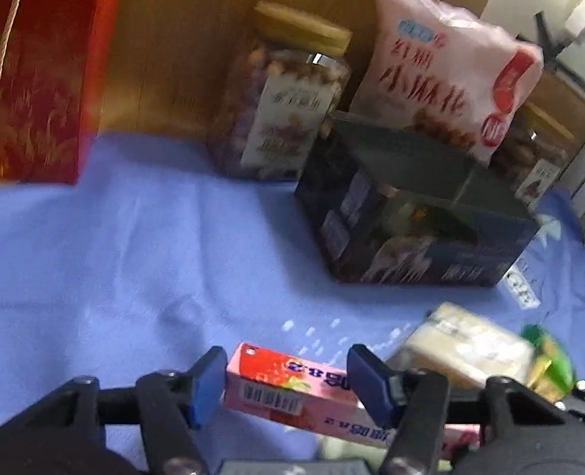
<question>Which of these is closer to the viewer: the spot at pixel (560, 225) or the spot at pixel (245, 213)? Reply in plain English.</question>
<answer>Pretty sure it's the spot at pixel (245, 213).</answer>
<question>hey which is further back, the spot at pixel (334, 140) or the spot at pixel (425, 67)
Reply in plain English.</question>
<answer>The spot at pixel (425, 67).</answer>
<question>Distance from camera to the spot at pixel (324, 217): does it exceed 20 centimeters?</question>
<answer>Yes</answer>
